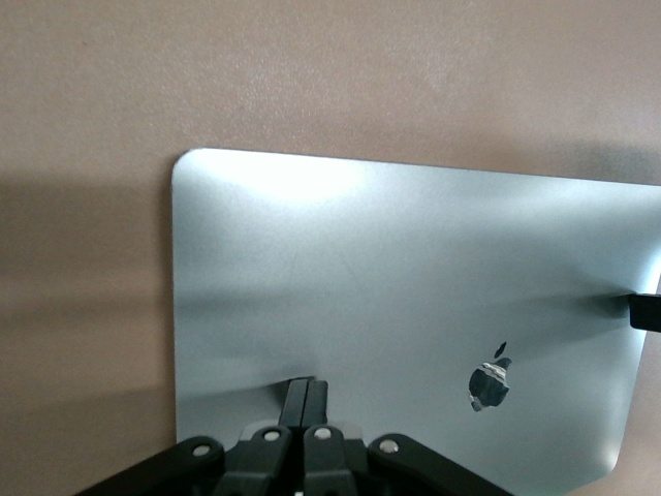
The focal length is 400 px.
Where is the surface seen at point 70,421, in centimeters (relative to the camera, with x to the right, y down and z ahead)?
(-9.0, 5.7, 13.5)

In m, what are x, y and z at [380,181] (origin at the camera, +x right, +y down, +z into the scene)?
(0.019, -0.029, 0.166)

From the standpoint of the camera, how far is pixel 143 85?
0.402ft

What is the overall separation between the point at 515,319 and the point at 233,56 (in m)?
0.186

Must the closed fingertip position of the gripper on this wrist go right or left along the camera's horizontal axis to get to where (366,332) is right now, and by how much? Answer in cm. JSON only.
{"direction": "right", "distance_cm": 2.5}

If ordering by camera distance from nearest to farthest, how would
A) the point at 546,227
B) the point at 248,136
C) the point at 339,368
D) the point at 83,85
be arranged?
the point at 83,85 < the point at 248,136 < the point at 339,368 < the point at 546,227

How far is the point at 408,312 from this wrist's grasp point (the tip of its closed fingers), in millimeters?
60

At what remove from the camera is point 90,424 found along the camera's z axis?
13.8 centimetres

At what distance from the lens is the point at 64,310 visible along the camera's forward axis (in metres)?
0.127

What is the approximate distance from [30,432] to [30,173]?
85 millimetres

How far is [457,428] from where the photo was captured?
0.701 feet

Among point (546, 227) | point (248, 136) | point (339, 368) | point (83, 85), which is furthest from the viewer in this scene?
point (546, 227)

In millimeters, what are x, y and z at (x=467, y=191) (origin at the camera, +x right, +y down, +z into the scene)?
(62, -28, 185)

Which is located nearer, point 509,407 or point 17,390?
point 17,390

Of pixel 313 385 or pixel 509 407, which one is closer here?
pixel 313 385

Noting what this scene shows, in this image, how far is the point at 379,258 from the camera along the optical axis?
17.3cm

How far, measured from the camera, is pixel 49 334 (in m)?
0.126

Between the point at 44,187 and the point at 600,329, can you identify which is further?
the point at 600,329

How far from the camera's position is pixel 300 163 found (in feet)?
0.496

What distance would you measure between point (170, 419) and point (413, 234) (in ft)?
0.407

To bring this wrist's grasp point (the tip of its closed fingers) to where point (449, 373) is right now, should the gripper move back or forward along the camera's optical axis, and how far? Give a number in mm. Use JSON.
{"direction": "forward", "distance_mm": 39}

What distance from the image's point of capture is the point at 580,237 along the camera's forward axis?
224mm

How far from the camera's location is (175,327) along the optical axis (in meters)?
0.145

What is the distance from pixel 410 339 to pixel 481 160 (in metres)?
0.091

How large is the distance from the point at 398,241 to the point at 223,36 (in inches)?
4.03

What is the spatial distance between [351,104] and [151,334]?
11.3 cm

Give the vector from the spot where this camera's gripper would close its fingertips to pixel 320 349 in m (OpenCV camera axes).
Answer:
(0.005, -0.021, 0.006)
